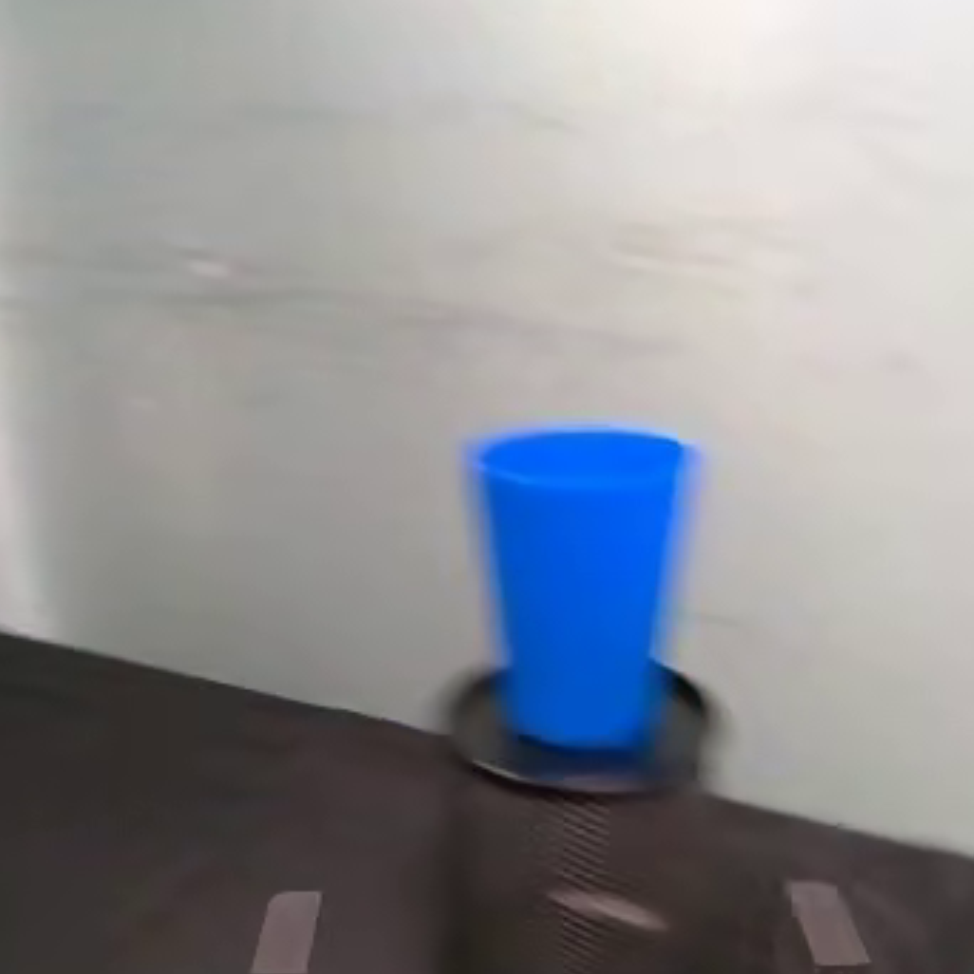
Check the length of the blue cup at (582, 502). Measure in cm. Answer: It's about 9.6 centimetres long.
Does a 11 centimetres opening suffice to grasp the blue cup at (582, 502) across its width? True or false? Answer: true
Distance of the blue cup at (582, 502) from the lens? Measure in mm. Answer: I'd estimate 287 millimetres.
